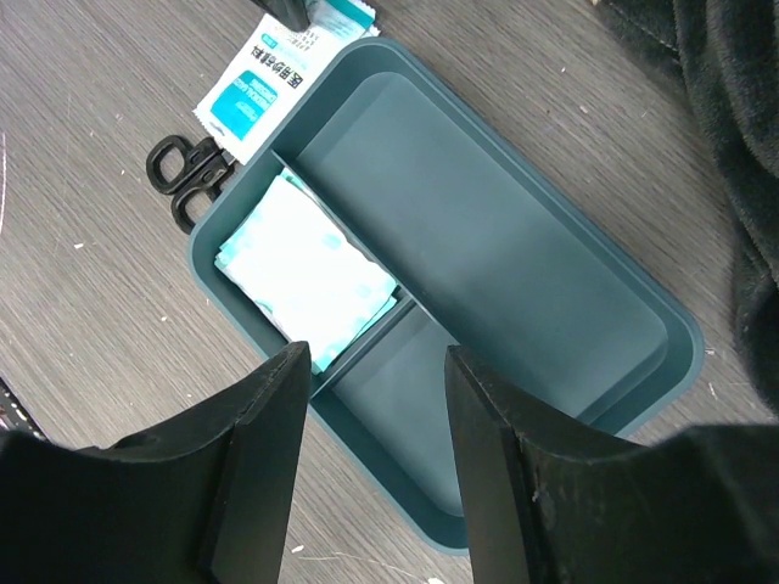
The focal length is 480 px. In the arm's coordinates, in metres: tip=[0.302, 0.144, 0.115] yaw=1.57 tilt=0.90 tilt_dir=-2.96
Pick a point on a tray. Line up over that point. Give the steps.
Tray: pixel (506, 274)
Spot straight below the gripper: (424, 332)
Offset right in the image: about 0.042 m
Offset up in the image: about 0.030 m
Image right, in the arm's axes = (cos(yaw), sin(yaw)) = (cos(1.57), sin(1.57)) = (0.001, 1.000)
Image up, in the arm's axes = (-sin(yaw), cos(yaw)) = (-1.000, 0.001)
Move = offset right * image right + offset up * image up = 0.042 * (0.001, 1.000) + 0.030 * (-1.000, 0.001) = (-0.030, 0.042) m
Goal = tip + move = (0.302, 0.144) + (-0.030, 0.042) = (0.272, 0.186) m
Length of the move = sqrt((-0.030)^2 + 0.042^2) = 0.052 m
Lined up already (within 0.02 m)? 0.052 >= 0.02, so no
